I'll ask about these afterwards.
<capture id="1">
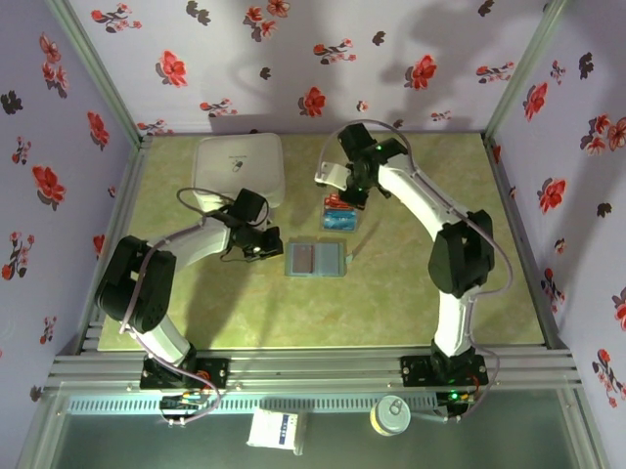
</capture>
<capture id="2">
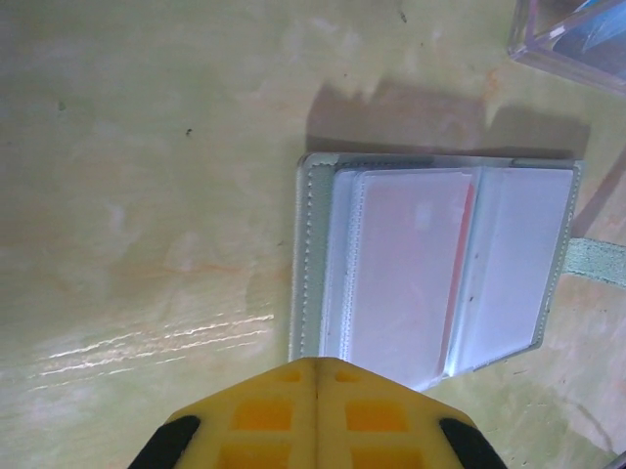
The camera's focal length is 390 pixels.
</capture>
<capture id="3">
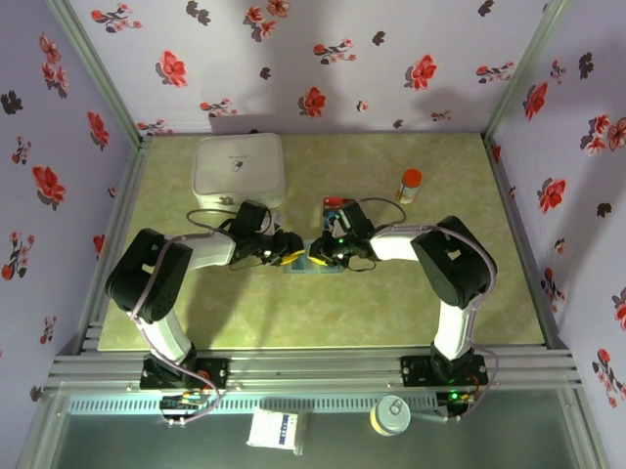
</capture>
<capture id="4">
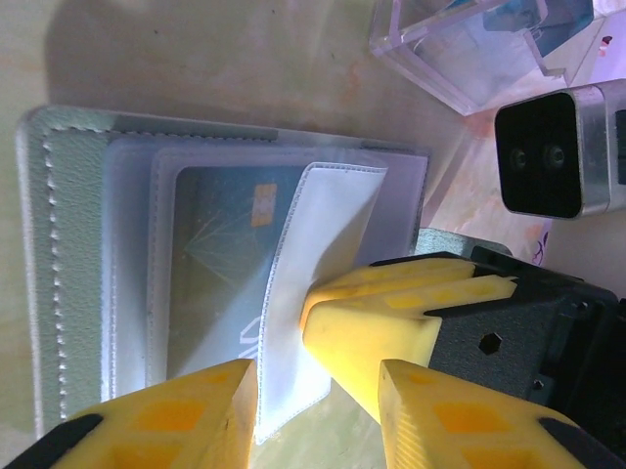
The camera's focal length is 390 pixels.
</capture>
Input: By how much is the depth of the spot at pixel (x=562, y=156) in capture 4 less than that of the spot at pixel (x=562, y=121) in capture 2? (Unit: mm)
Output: 53 mm
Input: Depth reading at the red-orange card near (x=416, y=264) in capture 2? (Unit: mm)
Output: approx. 142 mm
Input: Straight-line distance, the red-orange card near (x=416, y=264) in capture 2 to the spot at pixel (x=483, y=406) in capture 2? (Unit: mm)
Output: approx. 126 mm
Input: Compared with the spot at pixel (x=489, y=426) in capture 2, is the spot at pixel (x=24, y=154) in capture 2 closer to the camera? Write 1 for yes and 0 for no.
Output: 1
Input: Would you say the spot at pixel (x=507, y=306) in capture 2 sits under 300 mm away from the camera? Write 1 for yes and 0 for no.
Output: 1
